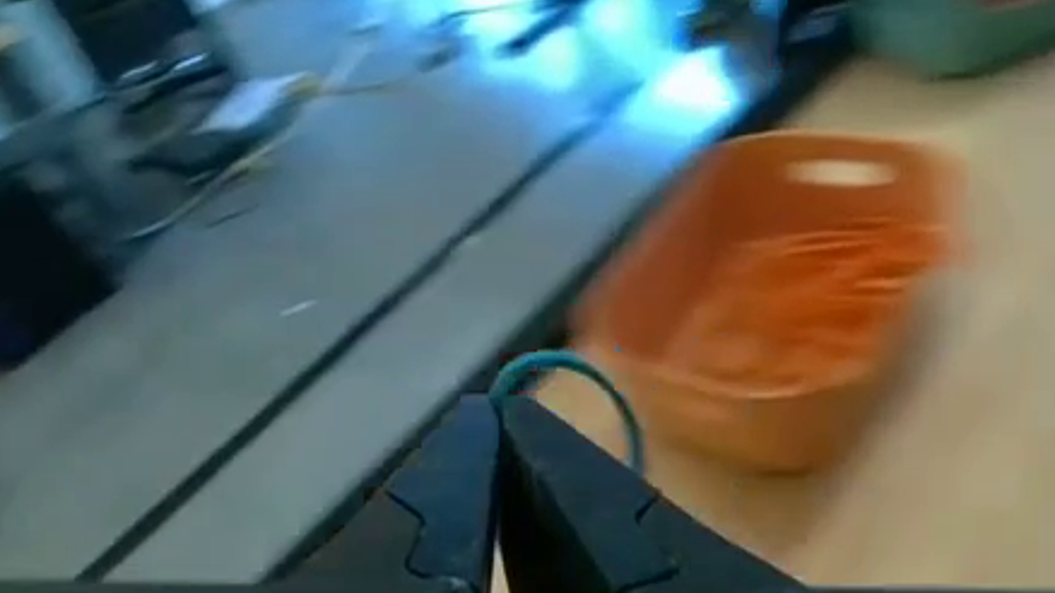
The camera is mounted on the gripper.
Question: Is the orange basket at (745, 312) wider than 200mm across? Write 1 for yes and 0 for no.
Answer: 0

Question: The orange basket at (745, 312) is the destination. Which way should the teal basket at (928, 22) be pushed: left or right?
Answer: left

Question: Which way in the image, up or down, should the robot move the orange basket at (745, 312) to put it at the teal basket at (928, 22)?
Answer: up

